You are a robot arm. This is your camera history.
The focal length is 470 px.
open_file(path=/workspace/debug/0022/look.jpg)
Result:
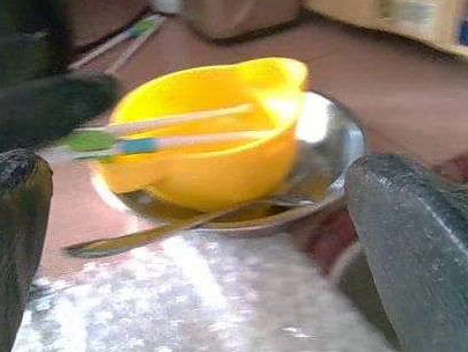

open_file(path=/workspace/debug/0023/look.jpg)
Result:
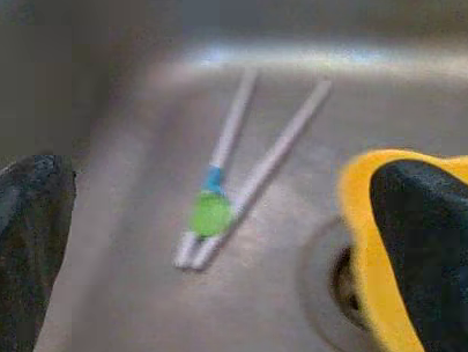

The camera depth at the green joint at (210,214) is 281 mm.
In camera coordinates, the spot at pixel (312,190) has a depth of 279 mm.
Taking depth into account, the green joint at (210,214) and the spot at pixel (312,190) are 62 mm apart.
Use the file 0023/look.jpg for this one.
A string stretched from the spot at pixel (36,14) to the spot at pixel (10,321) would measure 228 mm.
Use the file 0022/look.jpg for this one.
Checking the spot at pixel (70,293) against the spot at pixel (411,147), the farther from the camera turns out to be the spot at pixel (411,147).
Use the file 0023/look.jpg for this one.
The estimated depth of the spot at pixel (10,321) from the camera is 67 mm.
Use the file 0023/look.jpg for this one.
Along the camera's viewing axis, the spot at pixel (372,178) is 106 mm out.
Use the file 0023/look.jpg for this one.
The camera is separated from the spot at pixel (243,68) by 313 mm.
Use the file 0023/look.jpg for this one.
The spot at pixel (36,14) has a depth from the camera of 248 mm.
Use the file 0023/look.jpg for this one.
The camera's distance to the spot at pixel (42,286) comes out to 78 mm.
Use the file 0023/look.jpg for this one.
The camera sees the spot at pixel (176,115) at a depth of 316 mm.
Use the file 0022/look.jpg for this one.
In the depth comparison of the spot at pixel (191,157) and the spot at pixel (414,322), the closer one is the spot at pixel (414,322).
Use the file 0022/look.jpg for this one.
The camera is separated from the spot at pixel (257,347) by 189 mm.
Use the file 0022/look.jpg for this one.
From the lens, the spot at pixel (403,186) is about 82 mm away.
